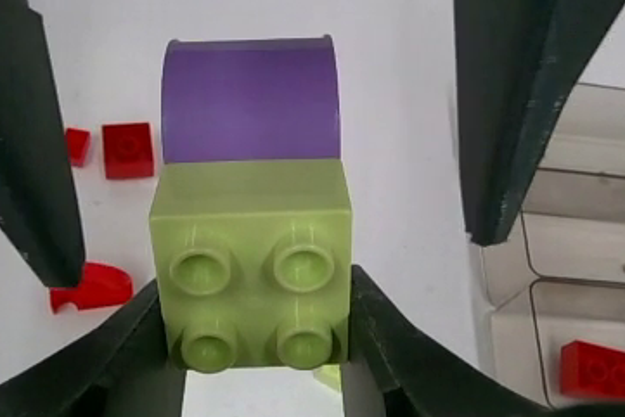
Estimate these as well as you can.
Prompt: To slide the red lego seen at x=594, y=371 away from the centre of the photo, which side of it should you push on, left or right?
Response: left

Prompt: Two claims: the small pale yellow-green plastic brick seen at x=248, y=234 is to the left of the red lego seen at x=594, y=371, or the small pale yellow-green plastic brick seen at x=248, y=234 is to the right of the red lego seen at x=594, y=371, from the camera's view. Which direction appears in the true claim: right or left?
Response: left

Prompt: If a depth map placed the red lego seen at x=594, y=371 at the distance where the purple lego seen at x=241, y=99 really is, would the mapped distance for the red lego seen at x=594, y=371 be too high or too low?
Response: too low

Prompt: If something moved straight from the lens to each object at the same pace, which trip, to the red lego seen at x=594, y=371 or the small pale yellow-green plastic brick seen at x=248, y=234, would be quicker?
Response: the small pale yellow-green plastic brick

